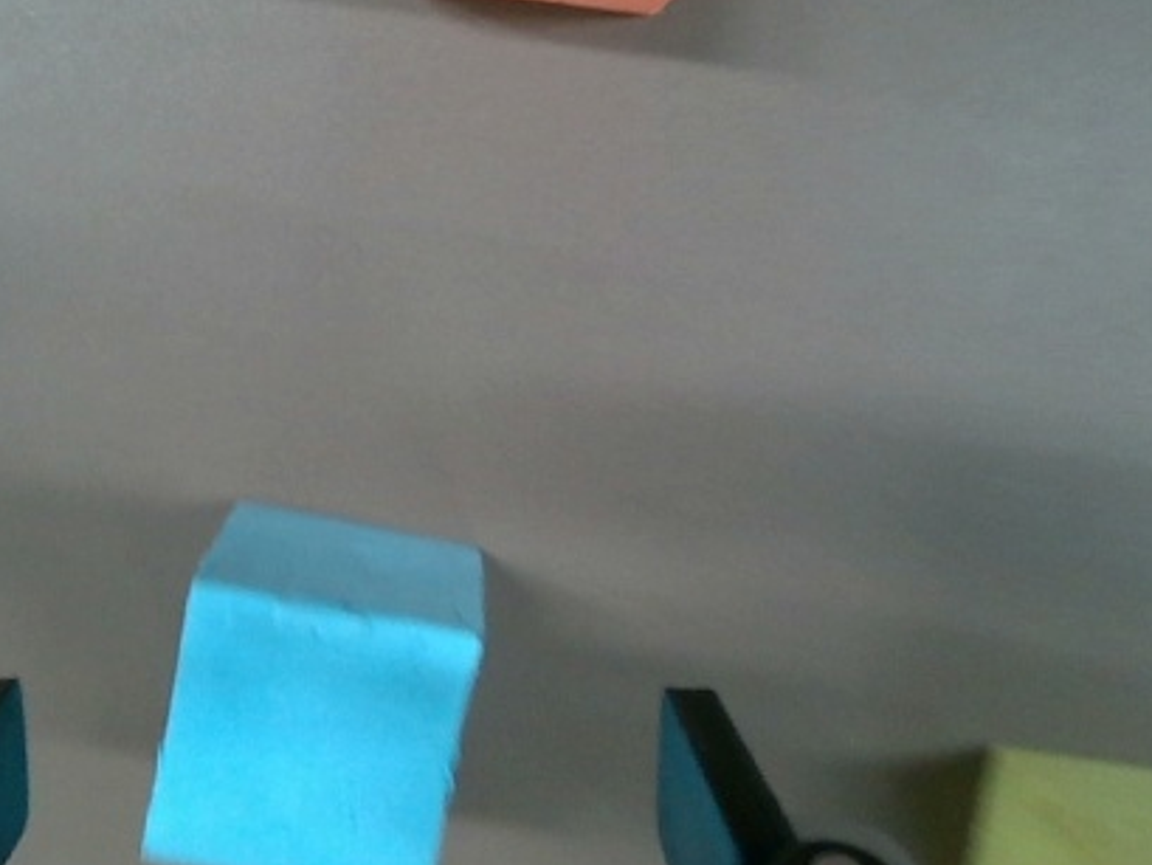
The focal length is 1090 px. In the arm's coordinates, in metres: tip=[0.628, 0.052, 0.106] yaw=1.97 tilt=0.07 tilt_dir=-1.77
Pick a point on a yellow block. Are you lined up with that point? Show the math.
Yellow block: at (1133, 860)
Going straight down, the gripper lands at: (389, 565)
Gap right in the image ≈ 0.158 m
Gap up in the image ≈ -0.062 m
Image right, in the arm's axes = (cos(yaw), sin(yaw)) = (cos(1.97), sin(1.97)) = (-0.389, 0.921)
Image up, in the arm's axes = (-sin(yaw), cos(yaw)) = (-0.921, -0.389)
Move = gap right × image right + gap up × image up = 0.158 × (-0.389, 0.921) + (-0.062) × (-0.921, -0.389) = (-0.004, 0.170) m
New position = tip + move = (0.628, 0.052) + (-0.004, 0.170) = (0.624, 0.222) m
Length of the move = √((-0.004)² + 0.170²) = 0.170 m
Lined up (within 0.02 m)? 0.170 ≥ 0.02, so no
